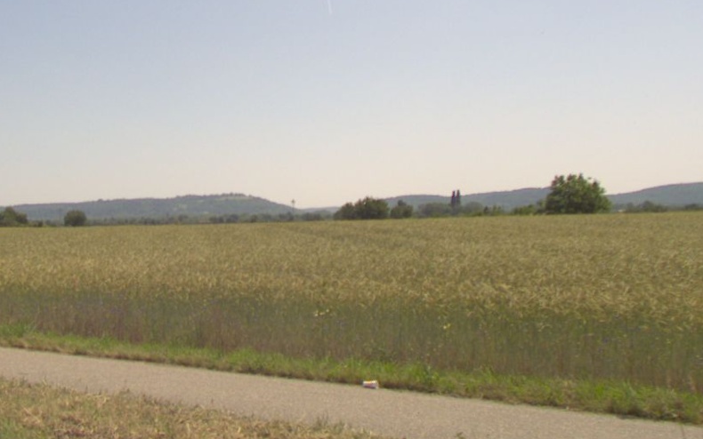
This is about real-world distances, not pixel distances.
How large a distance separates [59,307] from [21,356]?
2.89 m

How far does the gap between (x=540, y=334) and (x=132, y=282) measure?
697 centimetres

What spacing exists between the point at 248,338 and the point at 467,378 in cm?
366

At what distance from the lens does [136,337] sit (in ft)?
48.1

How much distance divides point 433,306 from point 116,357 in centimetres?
454

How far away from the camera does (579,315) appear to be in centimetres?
1181

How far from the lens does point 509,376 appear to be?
428 inches

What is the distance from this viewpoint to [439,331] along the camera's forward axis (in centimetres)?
1255

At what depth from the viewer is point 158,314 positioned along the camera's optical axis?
14.4m

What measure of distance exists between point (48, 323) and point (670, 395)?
1000cm

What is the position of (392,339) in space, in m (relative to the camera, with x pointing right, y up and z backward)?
(0.53, -1.67, -13.08)

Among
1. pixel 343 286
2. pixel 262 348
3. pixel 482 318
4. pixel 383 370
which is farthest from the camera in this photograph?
pixel 343 286

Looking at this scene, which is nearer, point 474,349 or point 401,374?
point 401,374

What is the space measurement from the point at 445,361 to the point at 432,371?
2.42 feet

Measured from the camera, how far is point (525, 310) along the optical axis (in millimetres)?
12328

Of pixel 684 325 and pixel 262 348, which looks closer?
pixel 684 325

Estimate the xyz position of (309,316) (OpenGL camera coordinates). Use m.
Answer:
(-0.64, -1.38, -13.15)

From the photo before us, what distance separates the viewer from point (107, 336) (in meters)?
14.6

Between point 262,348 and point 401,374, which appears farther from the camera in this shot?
point 262,348

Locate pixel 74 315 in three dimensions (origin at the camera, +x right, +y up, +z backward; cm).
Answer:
(-494, -169, -1540)

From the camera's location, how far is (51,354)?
42.4 ft

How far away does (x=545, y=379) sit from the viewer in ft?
34.0

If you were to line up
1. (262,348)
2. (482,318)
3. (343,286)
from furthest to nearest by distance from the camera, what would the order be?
(343,286) → (262,348) → (482,318)
